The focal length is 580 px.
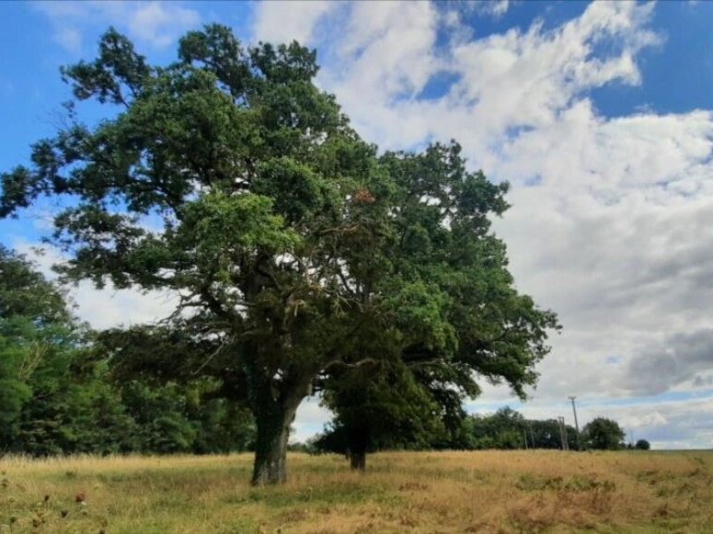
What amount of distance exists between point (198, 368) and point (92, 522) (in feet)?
23.3

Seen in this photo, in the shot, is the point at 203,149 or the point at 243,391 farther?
the point at 243,391

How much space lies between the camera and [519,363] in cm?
2062

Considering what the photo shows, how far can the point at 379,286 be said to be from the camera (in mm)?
15991

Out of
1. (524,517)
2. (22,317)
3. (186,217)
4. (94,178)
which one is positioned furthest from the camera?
(22,317)

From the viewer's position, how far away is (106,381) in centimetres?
1867

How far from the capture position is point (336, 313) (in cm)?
1572

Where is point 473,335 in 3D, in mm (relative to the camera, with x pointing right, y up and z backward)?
(3902, -2297, -19233)

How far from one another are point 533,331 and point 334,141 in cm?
1057

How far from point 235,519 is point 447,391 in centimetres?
1483

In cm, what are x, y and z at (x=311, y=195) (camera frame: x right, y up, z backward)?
(-109, 174, -1406)

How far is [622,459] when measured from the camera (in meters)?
34.3

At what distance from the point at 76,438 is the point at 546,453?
34.9 meters

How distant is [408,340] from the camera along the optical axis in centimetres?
1740

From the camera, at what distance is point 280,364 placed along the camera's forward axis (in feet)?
58.4

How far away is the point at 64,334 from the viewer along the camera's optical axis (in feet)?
145

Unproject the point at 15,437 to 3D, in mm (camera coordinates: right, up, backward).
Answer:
(-23323, -11696, -40000)

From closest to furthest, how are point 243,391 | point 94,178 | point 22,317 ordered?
1. point 94,178
2. point 243,391
3. point 22,317

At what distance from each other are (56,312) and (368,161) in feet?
132

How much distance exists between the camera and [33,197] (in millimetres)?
16083

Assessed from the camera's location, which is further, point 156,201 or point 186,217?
point 156,201

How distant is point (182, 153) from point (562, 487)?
45.8ft

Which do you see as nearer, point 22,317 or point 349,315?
point 349,315
